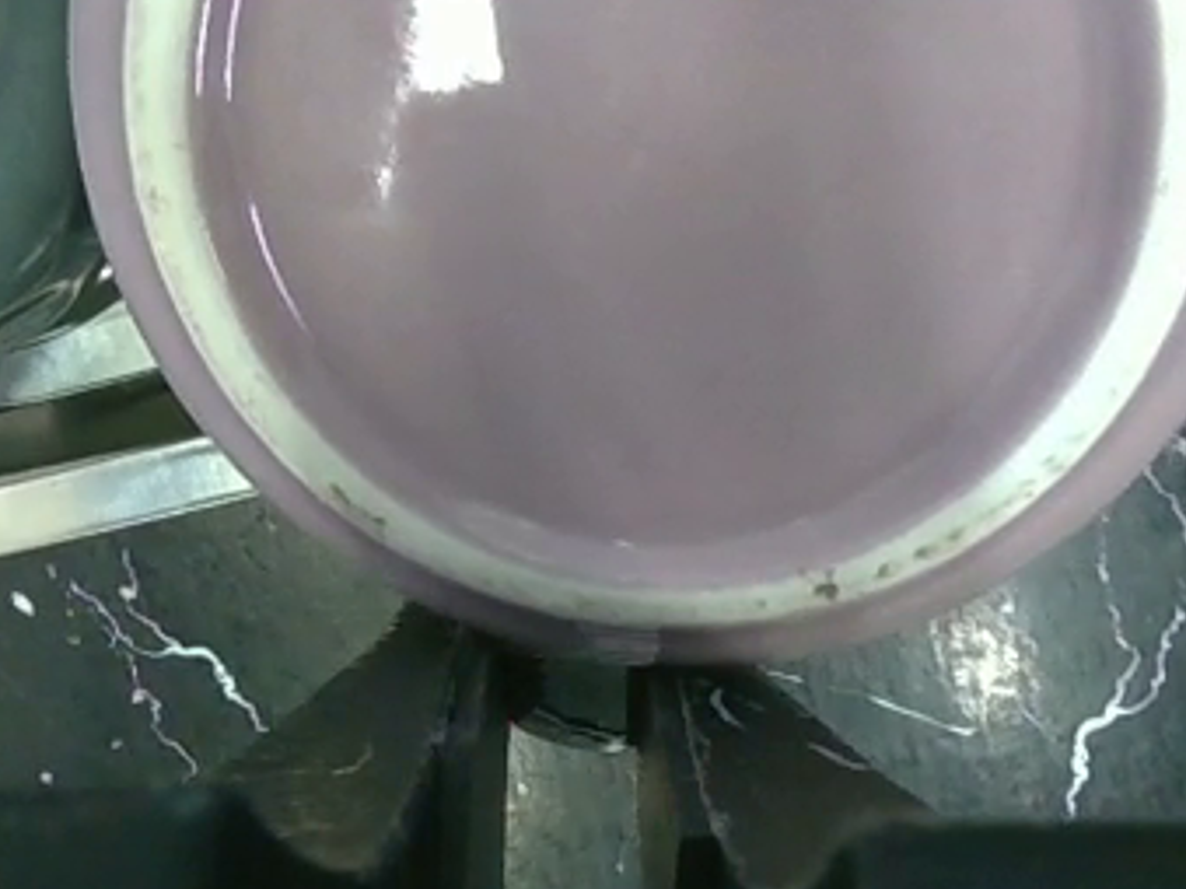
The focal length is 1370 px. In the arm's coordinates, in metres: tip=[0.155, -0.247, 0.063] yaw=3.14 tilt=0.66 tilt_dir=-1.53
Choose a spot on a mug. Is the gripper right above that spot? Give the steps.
Mug: pixel (687, 82)
Spot straight below the gripper: (585, 585)
Offset right in the image ≈ 0.008 m
Offset up in the image ≈ 0.052 m
Image right, in the arm's axes = (cos(yaw), sin(yaw)) = (cos(3.14), sin(3.14)) = (-1.000, 0.002)
Image up, in the arm's axes = (-sin(yaw), cos(yaw)) = (-0.002, -1.000)
Move = offset right * image right + offset up * image up = 0.008 * (-1.000, 0.002) + 0.052 * (-0.002, -1.000) = (-0.008, -0.052) m
New position = tip + move = (0.155, -0.247) + (-0.008, -0.052) = (0.147, -0.299) m
Distance to move = sqrt((-0.008)^2 + (-0.052)^2) = 0.053 m
Lined up (within 0.02 m)? 0.053 >= 0.02, so no
